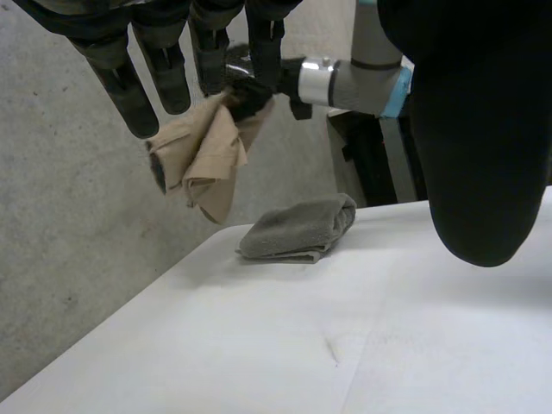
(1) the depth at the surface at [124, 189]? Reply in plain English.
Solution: The surface at [124, 189] has a depth from the camera of 75.1 centimeters.
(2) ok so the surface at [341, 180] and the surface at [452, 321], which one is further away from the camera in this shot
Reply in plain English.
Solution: Between the surface at [341, 180] and the surface at [452, 321], the one lying at greater depth is the surface at [341, 180].
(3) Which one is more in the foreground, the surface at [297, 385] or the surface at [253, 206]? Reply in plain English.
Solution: Depth-wise, of the surface at [297, 385] and the surface at [253, 206], the nearer is the surface at [297, 385].
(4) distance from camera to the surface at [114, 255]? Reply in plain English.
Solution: From the lens, the surface at [114, 255] is about 71.5 centimeters away.
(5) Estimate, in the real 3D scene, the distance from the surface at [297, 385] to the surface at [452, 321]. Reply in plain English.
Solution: The vector from the surface at [297, 385] to the surface at [452, 321] has a length of 18.2 centimeters.
